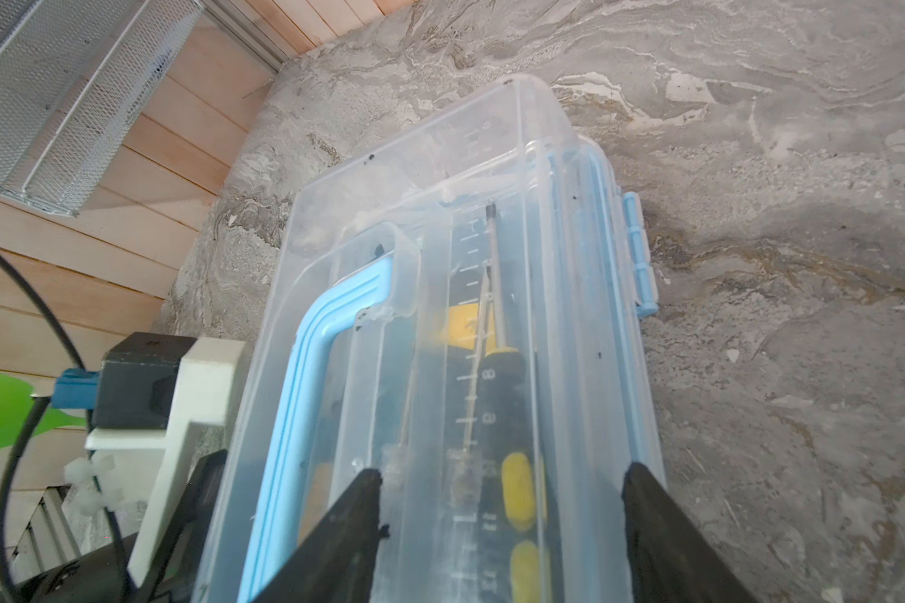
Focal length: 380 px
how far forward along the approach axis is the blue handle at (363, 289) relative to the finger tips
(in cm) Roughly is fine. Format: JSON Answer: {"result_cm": 8}
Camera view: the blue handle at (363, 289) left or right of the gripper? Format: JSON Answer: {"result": "left"}
